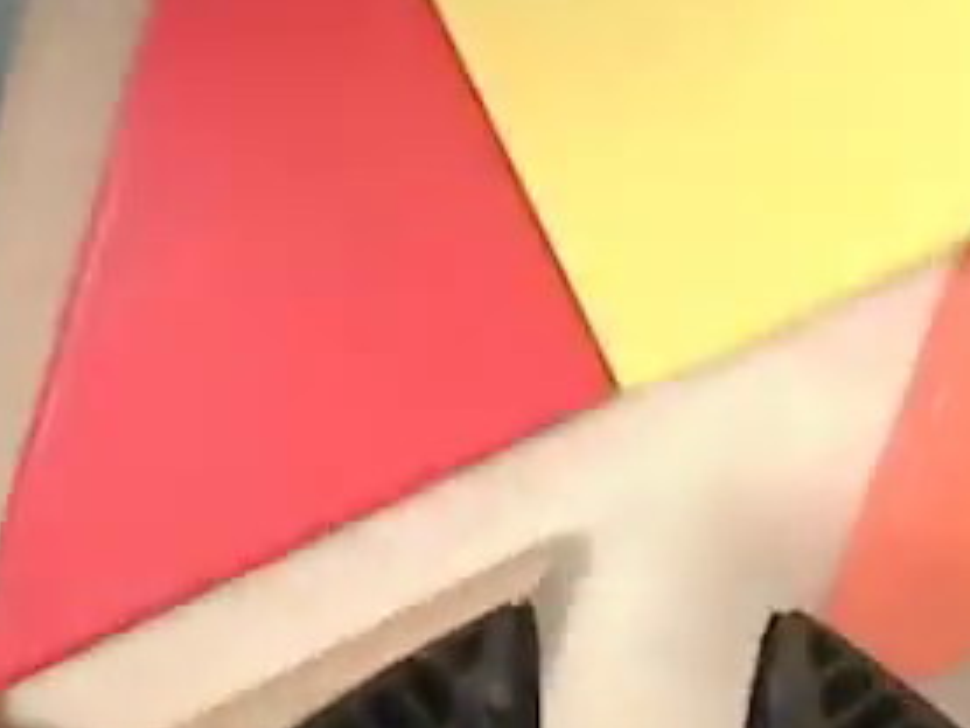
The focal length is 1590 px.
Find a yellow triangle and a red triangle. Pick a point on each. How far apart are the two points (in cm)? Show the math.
Yellow triangle: at (768, 85), depth ≈ 14.2 cm
Red triangle: at (323, 313), depth ≈ 14.4 cm
Gap in the image plane ≈ 4.5 cm
Depth gap = 14.4 - 14.2 = 0.2 cm
Total distance = √(gap in the image plane² + depth gap²) = √(4.5² + 0.2²) = 4.5 cm
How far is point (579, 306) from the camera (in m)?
0.14
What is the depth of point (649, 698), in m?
0.16
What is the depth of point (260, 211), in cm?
14.2
